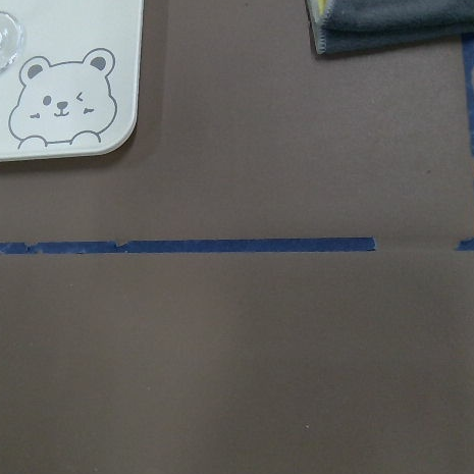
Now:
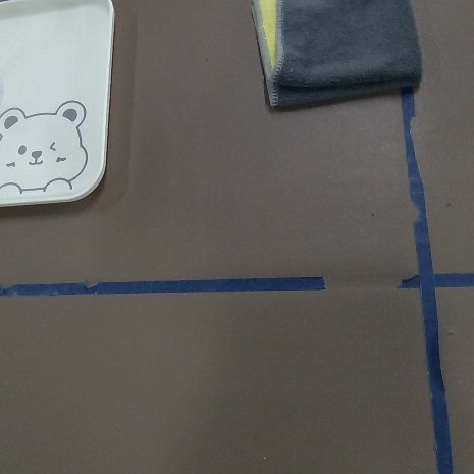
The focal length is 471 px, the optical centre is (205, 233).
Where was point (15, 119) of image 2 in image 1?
[39, 68]
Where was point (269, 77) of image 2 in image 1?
[317, 21]
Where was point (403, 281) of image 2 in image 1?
[461, 243]
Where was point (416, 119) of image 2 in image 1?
out of view
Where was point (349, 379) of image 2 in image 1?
[400, 346]
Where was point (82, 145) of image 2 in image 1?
[111, 95]
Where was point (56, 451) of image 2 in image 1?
[84, 414]
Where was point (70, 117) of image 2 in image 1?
[98, 66]
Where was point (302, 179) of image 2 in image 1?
[351, 133]
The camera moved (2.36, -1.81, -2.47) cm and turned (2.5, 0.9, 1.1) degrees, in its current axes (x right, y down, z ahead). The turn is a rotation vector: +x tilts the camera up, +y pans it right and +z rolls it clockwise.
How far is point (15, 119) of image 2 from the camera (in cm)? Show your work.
Same point in image 1: (39, 68)
Lens distortion: small
Corrected for the turn = (39, 68) rotated by (-2.5, -0.9, -1.1) degrees = (30, 93)
Shift in y = 93 − 119 = -26 px
Pixels from centre = 93 − 233 = -140 px
Depth = (focal length × move down − pixels from centre × move ahead) / shift = (471 × (-1.81) − (-140) × (-2.47)) / (-26) = (-852.51 − 345.8) / (-26) = -1198.31 / (-26) = 46.1 cm
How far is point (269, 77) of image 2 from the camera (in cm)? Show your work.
Same point in image 1: (317, 21)
Lens distortion: small
Corrected for the turn = (317, 21) rotated by (-2.5, -0.9, -1.1) degrees = (303, 44)
Shift in x = 303 − 269 = 34 px
Pixels from centre = 303 − 205 = 98 px
Depth = (focal length × move right − pixels from centre × move ahead) / shift = (471 × 2.36 − 98 × (-2.47)) / 34 = (1111.56 − (-242.06)) / 34 = 1353.62 / 34 = 39.8 cm
